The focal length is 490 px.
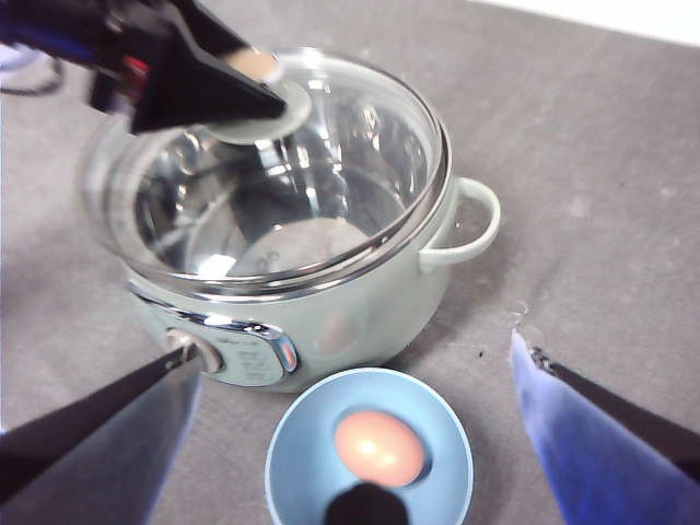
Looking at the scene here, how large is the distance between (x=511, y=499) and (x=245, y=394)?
5.2 cm

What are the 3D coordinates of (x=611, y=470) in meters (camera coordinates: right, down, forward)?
(0.029, 0.024, 0.057)

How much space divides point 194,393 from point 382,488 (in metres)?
0.25

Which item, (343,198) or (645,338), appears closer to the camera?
(645,338)

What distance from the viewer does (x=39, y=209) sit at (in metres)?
0.53

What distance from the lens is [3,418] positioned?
38.3 centimetres

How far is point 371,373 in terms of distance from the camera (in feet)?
1.07

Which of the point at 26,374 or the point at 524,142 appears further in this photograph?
the point at 524,142

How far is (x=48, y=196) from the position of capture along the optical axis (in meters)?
0.54

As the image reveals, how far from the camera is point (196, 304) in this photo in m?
0.28

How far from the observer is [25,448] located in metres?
0.06

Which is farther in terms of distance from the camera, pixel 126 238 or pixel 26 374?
pixel 26 374

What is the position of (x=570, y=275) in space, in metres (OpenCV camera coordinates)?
(0.180, 0.012, 0.421)

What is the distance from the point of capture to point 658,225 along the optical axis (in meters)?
0.44

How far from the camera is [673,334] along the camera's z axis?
378 mm

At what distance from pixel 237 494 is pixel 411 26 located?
2.380 feet
